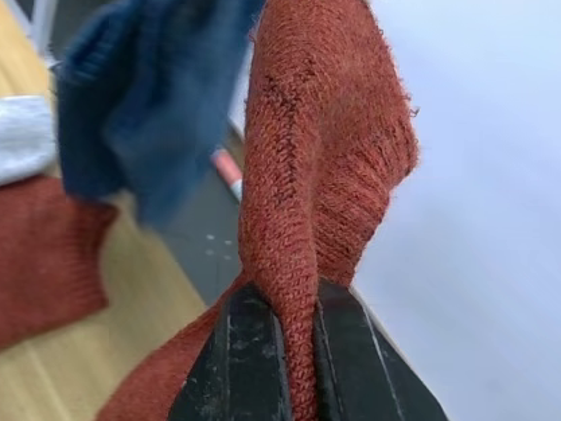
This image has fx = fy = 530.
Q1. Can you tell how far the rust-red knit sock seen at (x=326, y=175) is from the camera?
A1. About 10.2 centimetres

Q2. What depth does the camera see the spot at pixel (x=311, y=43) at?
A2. About 9.3 centimetres

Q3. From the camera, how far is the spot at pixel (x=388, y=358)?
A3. About 7.0 centimetres

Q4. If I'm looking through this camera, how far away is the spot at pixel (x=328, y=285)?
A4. About 8.7 centimetres

